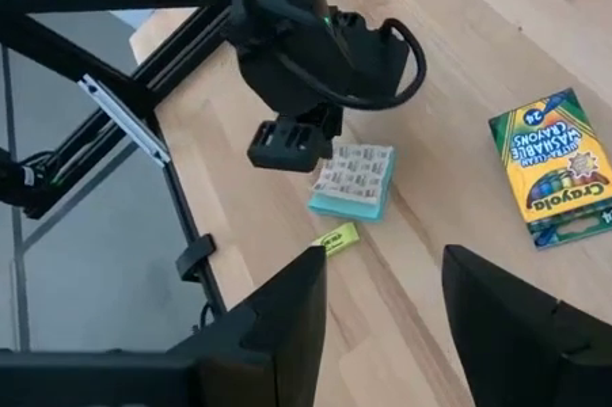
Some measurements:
What's the depth of the green-yellow crayon box in this frame? Reply in plain English. Maybe 335 mm.
I'm curious how long the green-yellow crayon box is. Reply in plain English. It comes to about 115 mm.
